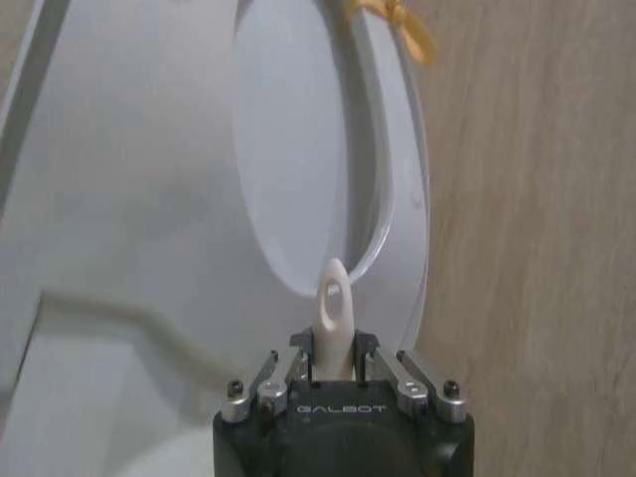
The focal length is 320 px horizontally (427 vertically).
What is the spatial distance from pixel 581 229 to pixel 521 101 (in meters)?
0.229

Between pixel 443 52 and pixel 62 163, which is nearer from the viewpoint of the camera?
pixel 62 163

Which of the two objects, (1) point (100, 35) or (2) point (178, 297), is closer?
(1) point (100, 35)

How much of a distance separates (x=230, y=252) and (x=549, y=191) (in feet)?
1.998

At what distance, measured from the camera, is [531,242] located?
1.906 ft

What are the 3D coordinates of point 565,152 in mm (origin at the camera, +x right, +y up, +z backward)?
(451, 121, -575)

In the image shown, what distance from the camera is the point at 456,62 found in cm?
77.0

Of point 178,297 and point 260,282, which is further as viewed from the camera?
point 260,282

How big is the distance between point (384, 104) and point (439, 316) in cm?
40.9

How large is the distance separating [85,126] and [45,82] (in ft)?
0.063

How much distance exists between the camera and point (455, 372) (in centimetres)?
62.0

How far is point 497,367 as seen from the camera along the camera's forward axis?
0.574m

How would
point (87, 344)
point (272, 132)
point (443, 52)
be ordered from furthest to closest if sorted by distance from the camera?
point (443, 52) > point (272, 132) > point (87, 344)

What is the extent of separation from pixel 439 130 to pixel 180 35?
0.687 m

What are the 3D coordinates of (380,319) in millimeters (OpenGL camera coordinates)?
(64, -61, -333)

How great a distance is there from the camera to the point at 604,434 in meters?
0.464

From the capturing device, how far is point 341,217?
0.394 meters

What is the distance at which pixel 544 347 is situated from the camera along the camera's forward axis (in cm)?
53.5

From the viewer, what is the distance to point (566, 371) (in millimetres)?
508

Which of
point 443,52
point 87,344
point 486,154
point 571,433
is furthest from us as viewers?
point 443,52

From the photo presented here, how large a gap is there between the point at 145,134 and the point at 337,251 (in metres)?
0.250

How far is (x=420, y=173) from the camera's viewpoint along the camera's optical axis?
1.336 ft

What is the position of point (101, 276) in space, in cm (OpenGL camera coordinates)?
(-12.0, -1.5, -17.9)
